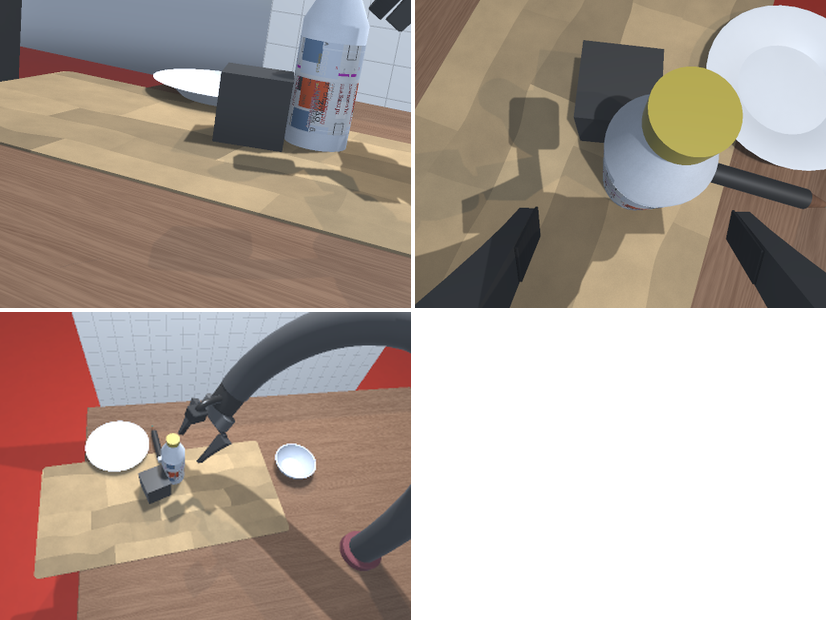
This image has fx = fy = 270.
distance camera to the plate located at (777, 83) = 26.0 centimetres
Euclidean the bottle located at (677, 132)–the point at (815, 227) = 23.0 centimetres
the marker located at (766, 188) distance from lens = 22.2 centimetres
